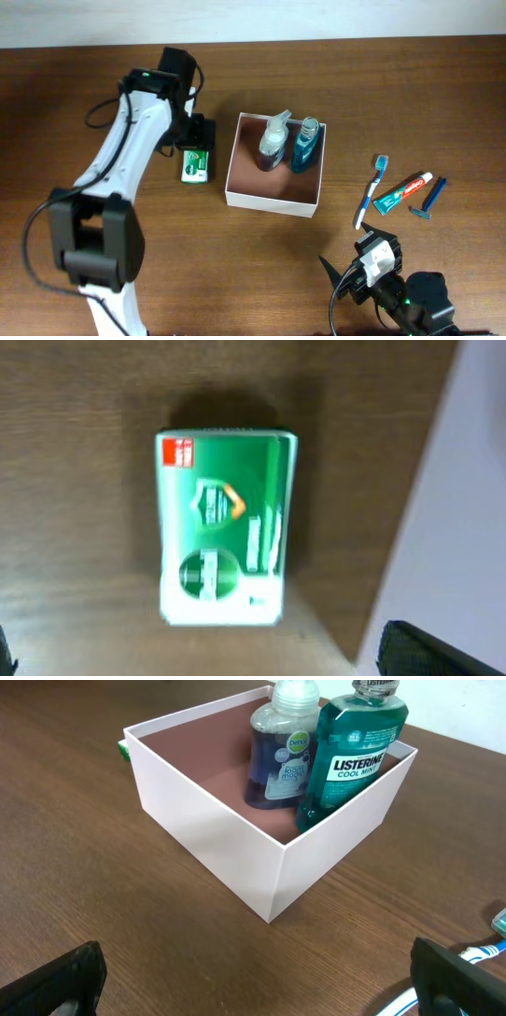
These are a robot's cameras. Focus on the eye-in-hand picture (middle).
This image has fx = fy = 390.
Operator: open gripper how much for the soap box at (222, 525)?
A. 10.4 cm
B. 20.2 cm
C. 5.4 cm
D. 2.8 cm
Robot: C
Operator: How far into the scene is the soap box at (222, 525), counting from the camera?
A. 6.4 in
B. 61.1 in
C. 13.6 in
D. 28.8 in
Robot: A
